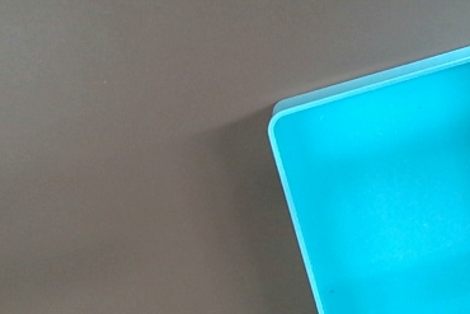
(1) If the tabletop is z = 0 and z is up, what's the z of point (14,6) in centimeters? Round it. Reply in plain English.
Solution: Point (14,6) is 0 cm above the tabletop.
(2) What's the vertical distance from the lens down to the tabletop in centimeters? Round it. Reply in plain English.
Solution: The lens's height over the tabletop is 44 cm.
